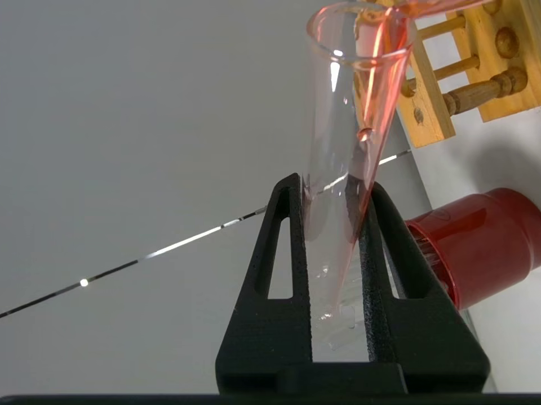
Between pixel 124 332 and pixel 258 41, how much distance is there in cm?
35.5

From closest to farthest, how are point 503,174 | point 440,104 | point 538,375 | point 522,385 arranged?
point 440,104 → point 503,174 → point 538,375 → point 522,385

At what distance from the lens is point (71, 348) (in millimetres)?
409

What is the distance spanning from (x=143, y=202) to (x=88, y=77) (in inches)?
5.60

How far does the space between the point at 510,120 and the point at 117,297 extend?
41.1 centimetres

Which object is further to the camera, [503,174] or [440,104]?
[503,174]

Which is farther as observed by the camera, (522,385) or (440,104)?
(522,385)

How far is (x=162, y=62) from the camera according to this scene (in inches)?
15.72

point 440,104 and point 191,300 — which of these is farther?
point 191,300

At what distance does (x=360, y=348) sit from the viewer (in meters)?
0.421

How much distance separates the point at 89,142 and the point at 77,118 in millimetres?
27

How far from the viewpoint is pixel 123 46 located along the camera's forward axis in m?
0.394

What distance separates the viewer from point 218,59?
40.4 centimetres

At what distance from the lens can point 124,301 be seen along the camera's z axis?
41.1cm

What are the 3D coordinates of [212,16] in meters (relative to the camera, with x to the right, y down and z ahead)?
(-0.063, -0.204, 0.401)

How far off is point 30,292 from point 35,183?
0.116 meters

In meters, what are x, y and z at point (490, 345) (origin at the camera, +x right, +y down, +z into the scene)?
(0.266, 0.173, 0.418)

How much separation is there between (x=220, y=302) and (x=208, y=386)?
3.86 inches

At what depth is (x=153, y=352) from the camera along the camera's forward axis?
416 mm

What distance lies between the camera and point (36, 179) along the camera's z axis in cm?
39.4

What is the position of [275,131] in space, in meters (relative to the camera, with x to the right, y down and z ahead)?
(0.007, -0.081, 0.414)

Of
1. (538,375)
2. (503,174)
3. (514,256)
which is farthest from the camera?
(538,375)

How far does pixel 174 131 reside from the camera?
40.4cm
